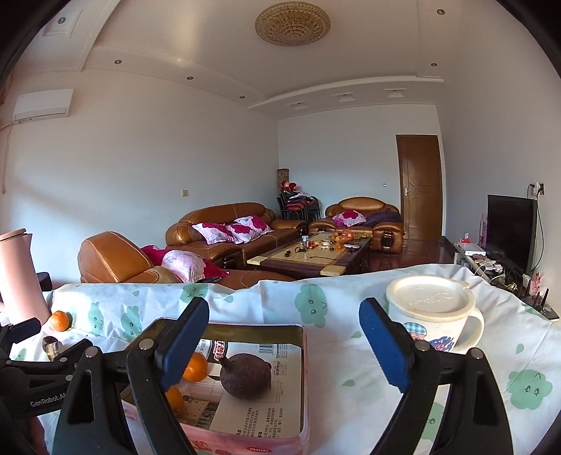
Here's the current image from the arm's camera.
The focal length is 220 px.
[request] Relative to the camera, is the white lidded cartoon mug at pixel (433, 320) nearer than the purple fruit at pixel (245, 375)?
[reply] Yes
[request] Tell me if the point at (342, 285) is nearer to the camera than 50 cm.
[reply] Yes
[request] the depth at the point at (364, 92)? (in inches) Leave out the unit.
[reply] 118.7
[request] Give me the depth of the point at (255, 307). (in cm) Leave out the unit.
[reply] 28.1
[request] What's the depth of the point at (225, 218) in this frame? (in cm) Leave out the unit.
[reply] 301.7
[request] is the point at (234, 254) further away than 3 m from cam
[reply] No
